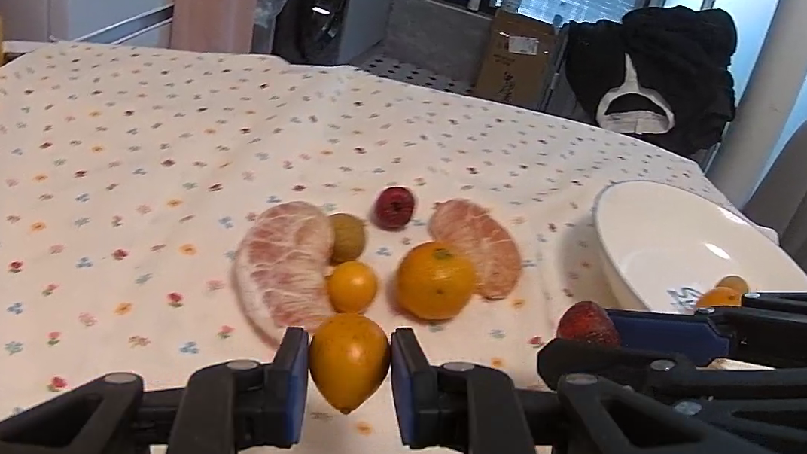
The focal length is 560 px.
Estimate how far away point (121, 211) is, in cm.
28.9
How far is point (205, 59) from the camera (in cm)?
49.7
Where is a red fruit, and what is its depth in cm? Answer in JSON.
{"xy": [586, 322], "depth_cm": 18.3}
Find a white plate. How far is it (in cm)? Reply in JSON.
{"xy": [669, 244], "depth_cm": 35.6}
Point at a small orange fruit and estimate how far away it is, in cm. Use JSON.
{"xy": [435, 281], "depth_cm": 25.7}
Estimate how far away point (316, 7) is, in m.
1.804
